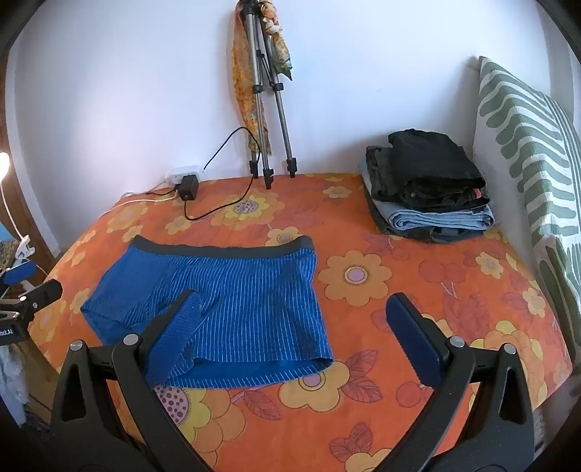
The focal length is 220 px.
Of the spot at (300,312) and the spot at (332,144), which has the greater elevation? The spot at (332,144) is higher.
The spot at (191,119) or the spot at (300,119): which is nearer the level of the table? The spot at (300,119) is lower.
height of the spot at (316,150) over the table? Its height is 0.07 meters.
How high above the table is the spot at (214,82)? It's 0.29 meters up.
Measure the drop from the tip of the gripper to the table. The tips are 0.13 meters up.
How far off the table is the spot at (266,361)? Its height is 0.00 meters.
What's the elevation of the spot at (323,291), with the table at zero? It's 0.00 meters up.
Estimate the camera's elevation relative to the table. It's 0.23 meters up.
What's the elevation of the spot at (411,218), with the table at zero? It's 0.03 meters up.
